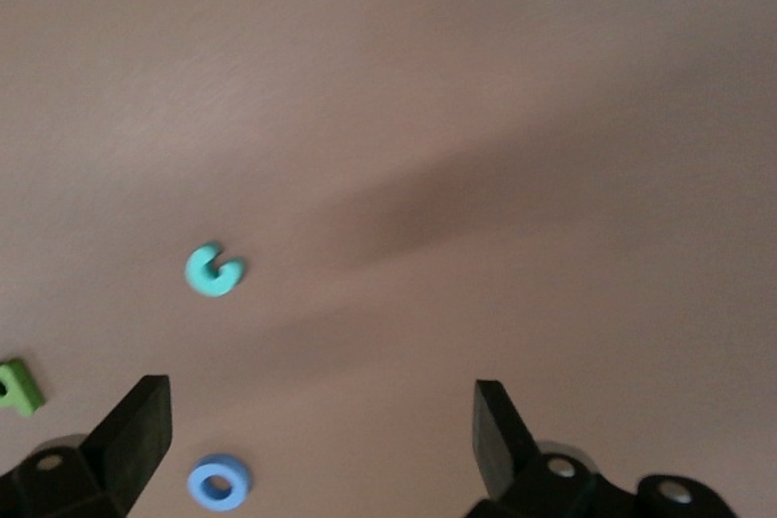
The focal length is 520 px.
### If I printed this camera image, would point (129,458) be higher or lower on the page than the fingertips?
lower

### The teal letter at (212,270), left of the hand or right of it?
left

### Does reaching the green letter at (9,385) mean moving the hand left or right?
left

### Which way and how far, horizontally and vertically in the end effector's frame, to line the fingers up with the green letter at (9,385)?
18.3 cm to the left and 4.7 cm down

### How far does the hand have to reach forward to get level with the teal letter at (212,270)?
roughly 10.2 cm

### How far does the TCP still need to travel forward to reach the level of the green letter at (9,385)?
roughly 11.7 cm

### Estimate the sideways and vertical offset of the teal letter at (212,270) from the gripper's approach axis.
6.3 cm to the left and 2.2 cm up

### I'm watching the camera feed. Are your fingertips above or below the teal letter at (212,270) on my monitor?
below

